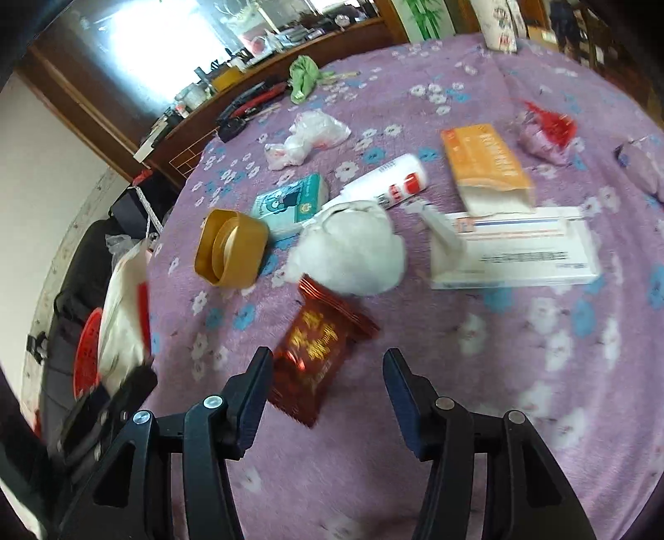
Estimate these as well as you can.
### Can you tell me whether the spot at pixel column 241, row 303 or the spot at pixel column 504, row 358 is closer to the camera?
the spot at pixel column 504, row 358

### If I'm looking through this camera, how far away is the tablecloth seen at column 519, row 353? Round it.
4 inches

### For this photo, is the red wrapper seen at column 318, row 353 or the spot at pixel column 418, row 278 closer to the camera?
the red wrapper seen at column 318, row 353

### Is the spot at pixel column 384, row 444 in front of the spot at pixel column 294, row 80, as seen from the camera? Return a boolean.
true

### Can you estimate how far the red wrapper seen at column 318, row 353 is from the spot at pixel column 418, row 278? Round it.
3 inches

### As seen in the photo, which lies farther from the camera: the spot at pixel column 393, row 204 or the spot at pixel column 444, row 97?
the spot at pixel column 444, row 97

